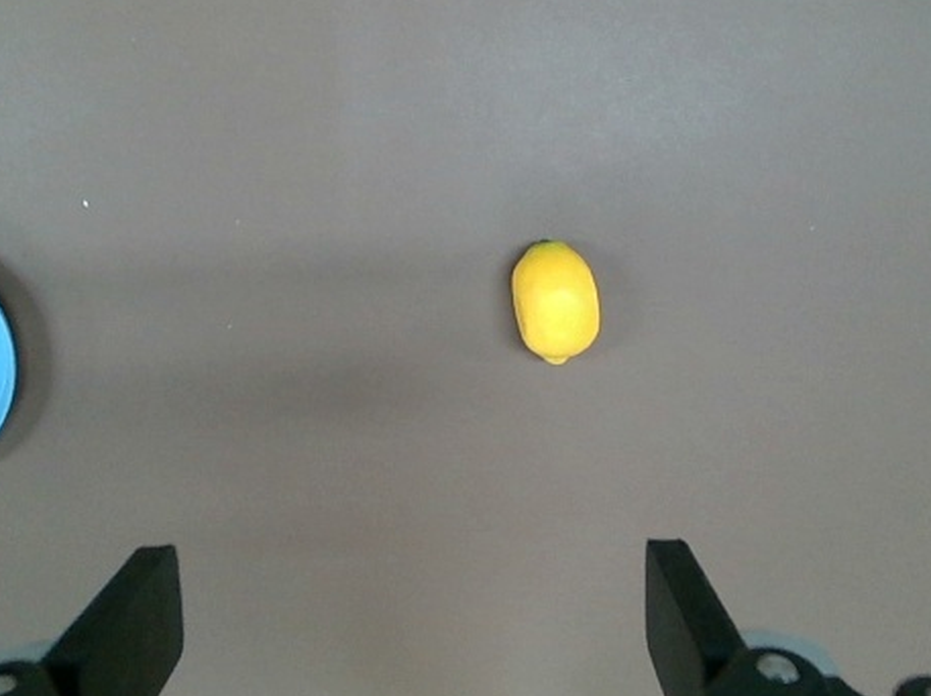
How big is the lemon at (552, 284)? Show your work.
Physical size: about 8.6 cm
Edges: (543, 240), (567, 358)
Size in the image = sqrt((567 - 543)^2 + (358 - 240)^2) = 120 px
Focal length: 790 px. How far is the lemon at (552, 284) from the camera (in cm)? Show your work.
Depth = focal length * physical size / size in the image = 790 * 8.6 / 120 = 56.6 cm
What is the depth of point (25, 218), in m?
0.608
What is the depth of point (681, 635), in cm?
12.3
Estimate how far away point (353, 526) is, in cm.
64.2
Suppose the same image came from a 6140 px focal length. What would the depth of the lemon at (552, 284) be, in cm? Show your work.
Depth = focal length * physical size / size in the image = 6140 * 8.6 / 120 = 440.0 cm
